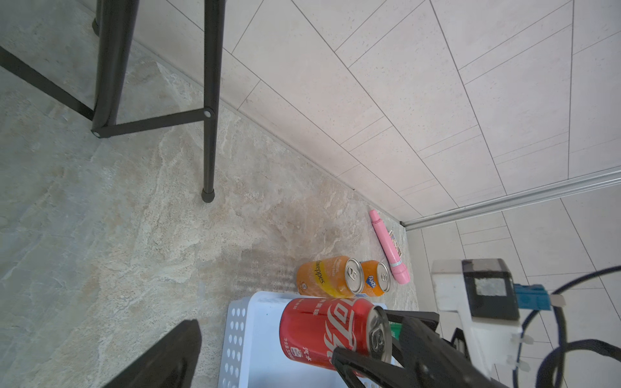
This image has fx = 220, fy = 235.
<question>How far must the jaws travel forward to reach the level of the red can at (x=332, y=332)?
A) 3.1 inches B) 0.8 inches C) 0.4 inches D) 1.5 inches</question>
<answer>A) 3.1 inches</answer>
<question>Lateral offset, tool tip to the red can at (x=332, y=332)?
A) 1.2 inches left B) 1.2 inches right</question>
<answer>B) 1.2 inches right</answer>
